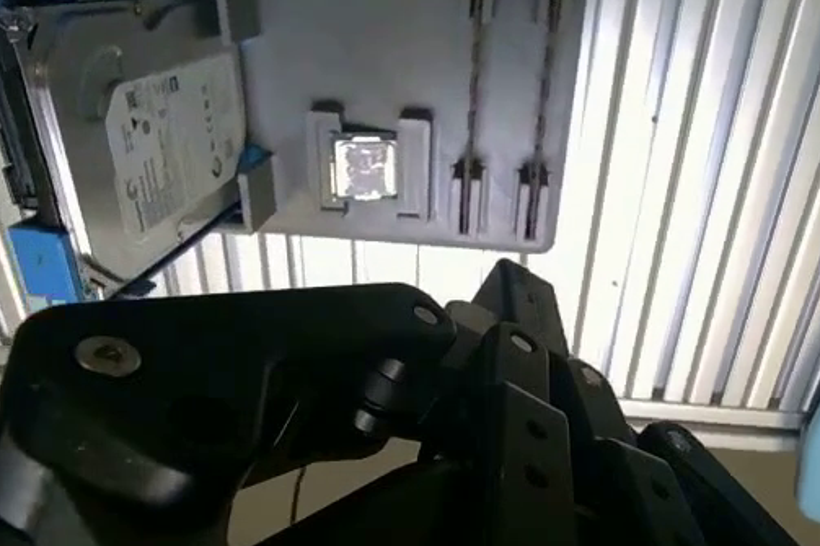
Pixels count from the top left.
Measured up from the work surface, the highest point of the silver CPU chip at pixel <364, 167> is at 0.02m.
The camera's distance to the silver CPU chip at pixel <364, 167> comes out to 0.34m.
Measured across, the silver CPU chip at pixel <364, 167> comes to 0.03m.
